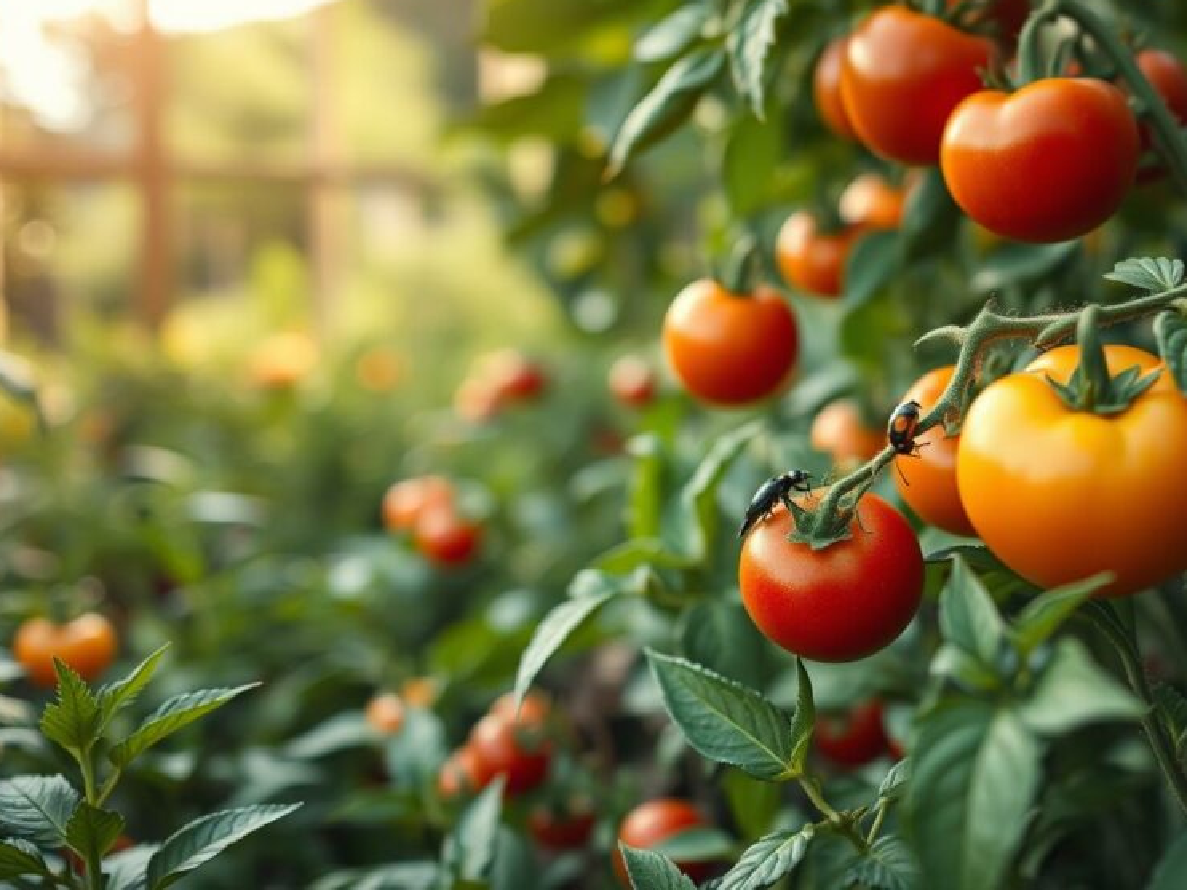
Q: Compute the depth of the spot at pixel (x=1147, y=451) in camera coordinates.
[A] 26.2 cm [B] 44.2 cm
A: [B]
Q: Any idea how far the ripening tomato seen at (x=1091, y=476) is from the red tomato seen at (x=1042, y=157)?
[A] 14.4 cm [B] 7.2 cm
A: [A]
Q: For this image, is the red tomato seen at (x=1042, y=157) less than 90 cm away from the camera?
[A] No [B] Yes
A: [B]
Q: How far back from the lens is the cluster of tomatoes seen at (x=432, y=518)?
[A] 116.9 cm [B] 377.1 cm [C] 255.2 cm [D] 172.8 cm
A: [A]
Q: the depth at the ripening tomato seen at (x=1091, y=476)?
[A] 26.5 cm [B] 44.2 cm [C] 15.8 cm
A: [B]
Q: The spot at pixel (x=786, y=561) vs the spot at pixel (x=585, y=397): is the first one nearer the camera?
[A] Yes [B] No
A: [A]
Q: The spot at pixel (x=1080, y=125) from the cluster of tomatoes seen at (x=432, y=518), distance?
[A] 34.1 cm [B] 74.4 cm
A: [B]
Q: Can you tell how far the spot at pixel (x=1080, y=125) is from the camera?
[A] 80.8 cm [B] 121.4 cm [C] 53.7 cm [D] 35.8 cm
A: [C]
